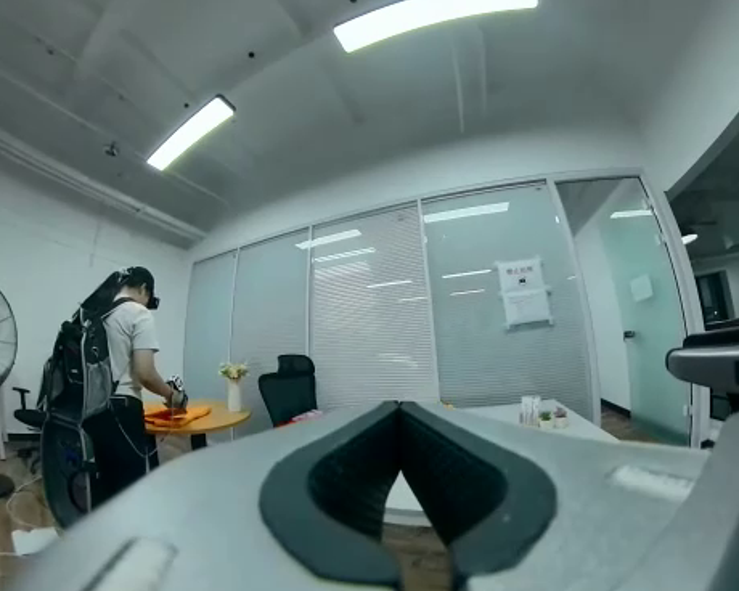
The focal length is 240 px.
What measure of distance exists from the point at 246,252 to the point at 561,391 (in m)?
3.219

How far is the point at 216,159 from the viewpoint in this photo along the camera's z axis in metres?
2.688

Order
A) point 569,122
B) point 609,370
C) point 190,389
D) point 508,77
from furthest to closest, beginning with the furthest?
1. point 190,389
2. point 508,77
3. point 569,122
4. point 609,370

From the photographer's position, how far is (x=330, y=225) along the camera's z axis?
224.0 cm

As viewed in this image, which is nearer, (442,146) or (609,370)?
(609,370)

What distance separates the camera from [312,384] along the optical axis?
191.1 cm

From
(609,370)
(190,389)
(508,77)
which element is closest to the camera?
(609,370)

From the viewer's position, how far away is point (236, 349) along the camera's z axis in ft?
8.005

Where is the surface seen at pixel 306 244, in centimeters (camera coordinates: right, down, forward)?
(-61.9, -48.6, 230.5)

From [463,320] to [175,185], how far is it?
4037 millimetres

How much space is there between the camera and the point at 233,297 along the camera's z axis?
2599 mm

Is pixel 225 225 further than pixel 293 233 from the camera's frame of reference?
Yes

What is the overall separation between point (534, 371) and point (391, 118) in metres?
2.710

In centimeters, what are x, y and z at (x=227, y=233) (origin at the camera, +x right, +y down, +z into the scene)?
(-184.3, -77.4, 288.1)

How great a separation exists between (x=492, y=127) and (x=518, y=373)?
211.0 centimetres

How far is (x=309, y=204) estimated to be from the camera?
238.1 centimetres

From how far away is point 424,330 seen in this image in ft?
5.629

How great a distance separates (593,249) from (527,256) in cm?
56.0

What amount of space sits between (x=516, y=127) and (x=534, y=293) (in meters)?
1.540

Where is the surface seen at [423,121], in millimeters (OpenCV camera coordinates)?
(508, -1748, 2050)

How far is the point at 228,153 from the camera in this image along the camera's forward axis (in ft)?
8.651

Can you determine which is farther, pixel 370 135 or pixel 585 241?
pixel 370 135

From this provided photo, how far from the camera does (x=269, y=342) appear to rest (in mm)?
2273
